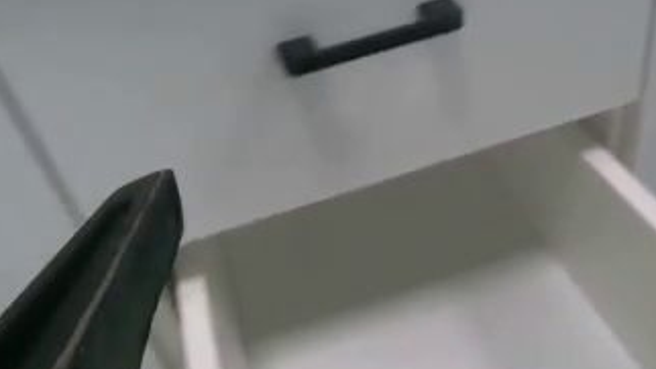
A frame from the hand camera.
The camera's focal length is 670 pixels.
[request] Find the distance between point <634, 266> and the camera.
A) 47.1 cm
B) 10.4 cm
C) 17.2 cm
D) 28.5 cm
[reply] A
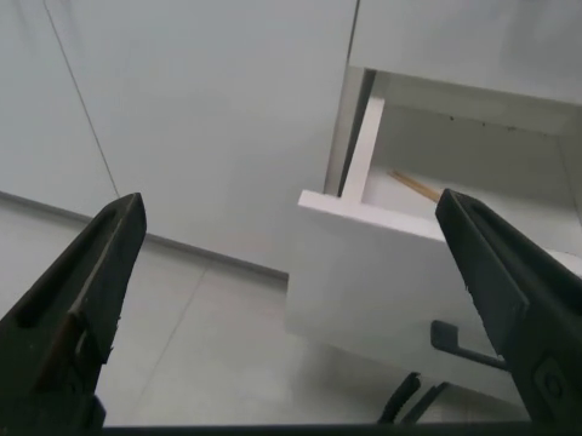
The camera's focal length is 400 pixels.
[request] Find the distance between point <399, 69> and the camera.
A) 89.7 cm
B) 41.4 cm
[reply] B
